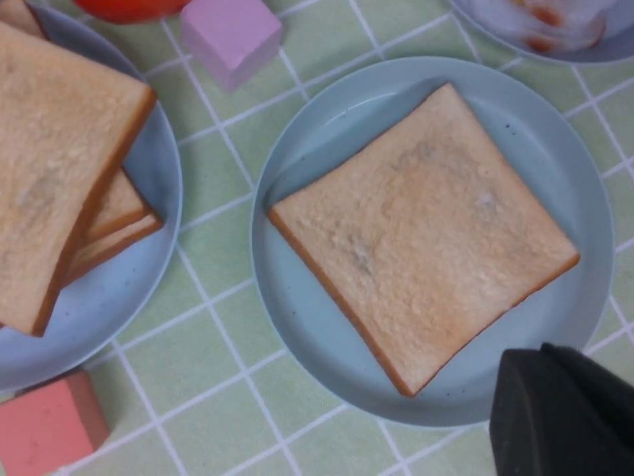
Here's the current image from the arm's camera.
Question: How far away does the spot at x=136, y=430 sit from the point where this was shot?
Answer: 0.285 meters.

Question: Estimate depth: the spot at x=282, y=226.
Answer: 0.291 meters.

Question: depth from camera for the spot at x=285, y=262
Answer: 0.302 meters.

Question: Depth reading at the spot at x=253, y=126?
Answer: 0.311 meters.

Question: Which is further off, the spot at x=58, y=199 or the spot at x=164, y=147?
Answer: The spot at x=164, y=147.

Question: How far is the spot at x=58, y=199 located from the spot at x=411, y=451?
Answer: 0.206 meters.

